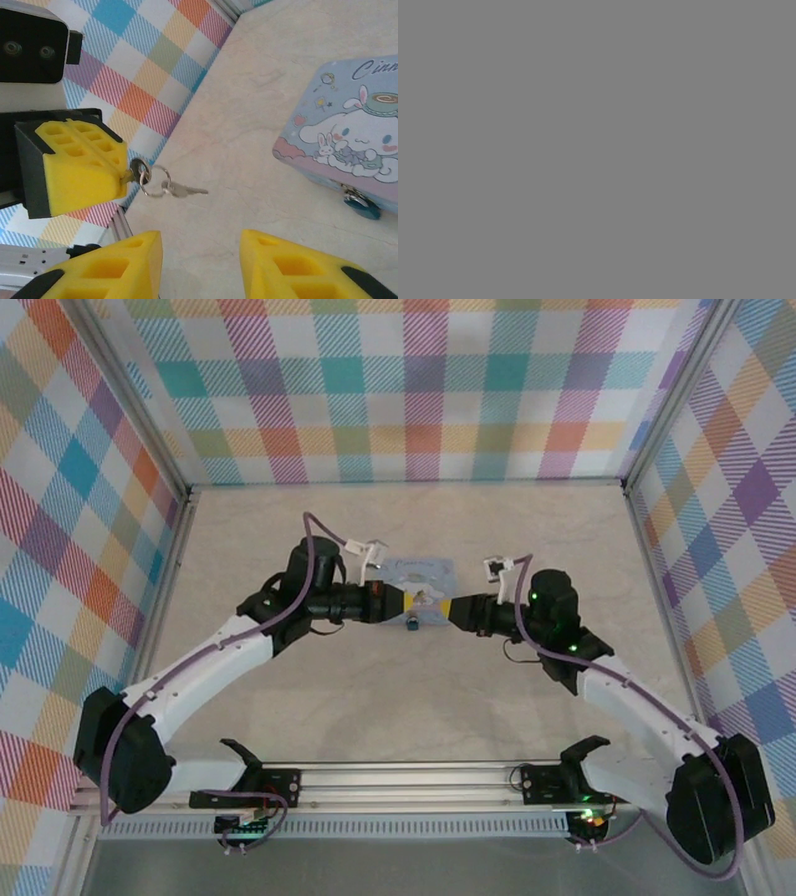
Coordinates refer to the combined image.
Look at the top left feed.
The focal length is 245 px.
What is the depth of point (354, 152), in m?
0.212
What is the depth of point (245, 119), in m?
0.483
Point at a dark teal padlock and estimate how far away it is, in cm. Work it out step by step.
Position in the image: (360, 206)
Opposite edges: (343, 192), (379, 218)
Size in the image = sqrt((379 - 343)^2 + (218 - 192)^2) = 44 px
Actual size ≈ 4.4 cm
Depth = focal length * actual size / size in the image = 245 * 4.4 / 44 = 24.5 cm
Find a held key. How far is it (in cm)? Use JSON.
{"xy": [133, 170], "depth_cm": 13.8}
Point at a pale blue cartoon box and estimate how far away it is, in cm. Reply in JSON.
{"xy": [348, 143], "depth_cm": 22.0}
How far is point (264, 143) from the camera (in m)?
0.412
